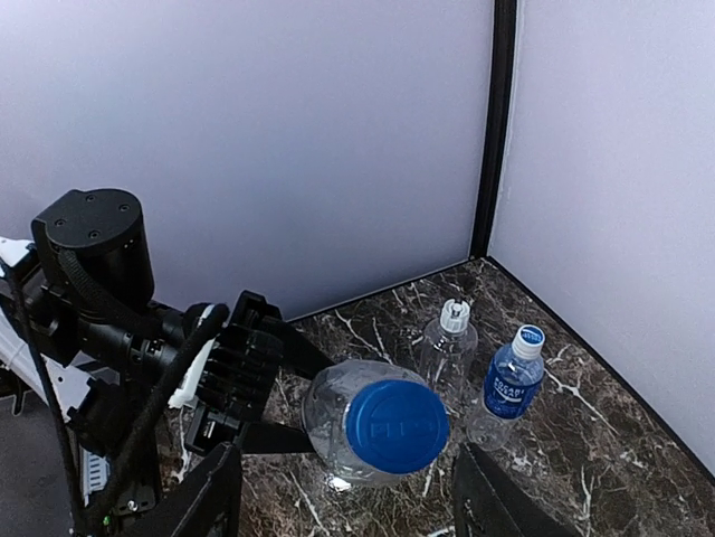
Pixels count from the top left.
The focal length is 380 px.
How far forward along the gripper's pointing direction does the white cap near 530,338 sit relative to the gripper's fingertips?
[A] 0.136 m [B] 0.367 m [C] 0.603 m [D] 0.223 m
D
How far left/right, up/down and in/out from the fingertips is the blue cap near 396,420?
0.014 m to the right, then 0.003 m up, then 0.013 m forward
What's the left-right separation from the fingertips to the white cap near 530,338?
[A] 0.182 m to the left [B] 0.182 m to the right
B
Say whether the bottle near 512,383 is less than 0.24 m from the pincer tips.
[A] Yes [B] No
B
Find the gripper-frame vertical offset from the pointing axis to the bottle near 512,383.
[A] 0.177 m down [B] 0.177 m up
A
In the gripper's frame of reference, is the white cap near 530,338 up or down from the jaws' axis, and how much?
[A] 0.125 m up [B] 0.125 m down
B
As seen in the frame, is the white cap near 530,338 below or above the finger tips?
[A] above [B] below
A
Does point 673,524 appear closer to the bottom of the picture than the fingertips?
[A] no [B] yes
B
